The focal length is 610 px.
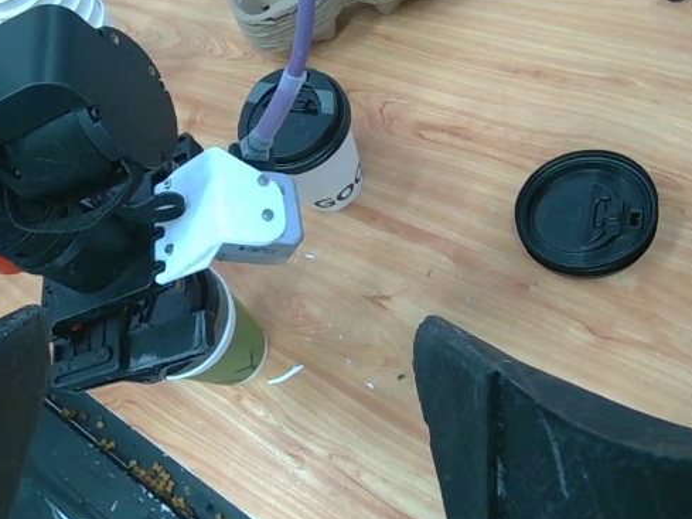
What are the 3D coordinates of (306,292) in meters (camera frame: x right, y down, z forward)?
(-0.036, 0.028, 0.532)

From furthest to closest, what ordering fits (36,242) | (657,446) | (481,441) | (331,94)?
1. (331,94)
2. (36,242)
3. (481,441)
4. (657,446)

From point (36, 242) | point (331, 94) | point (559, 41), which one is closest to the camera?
point (36, 242)

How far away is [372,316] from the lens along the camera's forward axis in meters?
0.51

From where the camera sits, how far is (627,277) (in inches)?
18.75

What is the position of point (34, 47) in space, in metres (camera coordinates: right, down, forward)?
(-0.103, -0.070, 0.186)

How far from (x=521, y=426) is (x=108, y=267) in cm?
24.6

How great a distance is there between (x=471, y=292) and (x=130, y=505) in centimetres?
33.8

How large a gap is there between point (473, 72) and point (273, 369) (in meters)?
0.32

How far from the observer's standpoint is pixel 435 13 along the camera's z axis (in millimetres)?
600

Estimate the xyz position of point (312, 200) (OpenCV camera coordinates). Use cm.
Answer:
(-3.1, -5.1, 52.4)

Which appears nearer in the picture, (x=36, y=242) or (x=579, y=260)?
(x=36, y=242)

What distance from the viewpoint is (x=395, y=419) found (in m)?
0.48

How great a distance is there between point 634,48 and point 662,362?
0.855 ft

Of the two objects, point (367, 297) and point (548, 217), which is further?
point (367, 297)

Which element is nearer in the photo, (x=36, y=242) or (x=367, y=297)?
(x=36, y=242)

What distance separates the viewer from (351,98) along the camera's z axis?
59.0cm

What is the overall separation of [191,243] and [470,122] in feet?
1.12

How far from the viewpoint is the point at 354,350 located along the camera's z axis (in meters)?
0.51

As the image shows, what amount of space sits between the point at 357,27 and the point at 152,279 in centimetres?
42.2

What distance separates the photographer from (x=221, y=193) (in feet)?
0.91

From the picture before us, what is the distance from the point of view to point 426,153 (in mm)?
551

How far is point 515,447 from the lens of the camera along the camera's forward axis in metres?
0.10
